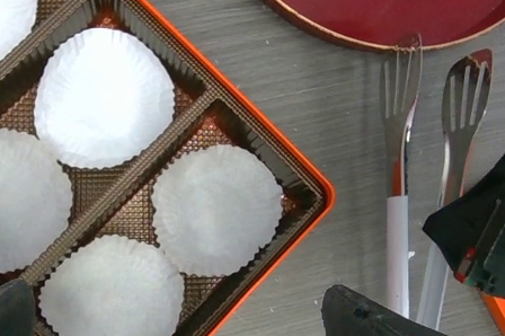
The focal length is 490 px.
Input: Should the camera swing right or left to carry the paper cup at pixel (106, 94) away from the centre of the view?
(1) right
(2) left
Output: 1
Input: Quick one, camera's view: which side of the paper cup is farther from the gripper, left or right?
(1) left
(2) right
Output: 1
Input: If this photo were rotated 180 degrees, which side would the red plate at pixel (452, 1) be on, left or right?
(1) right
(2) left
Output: 2
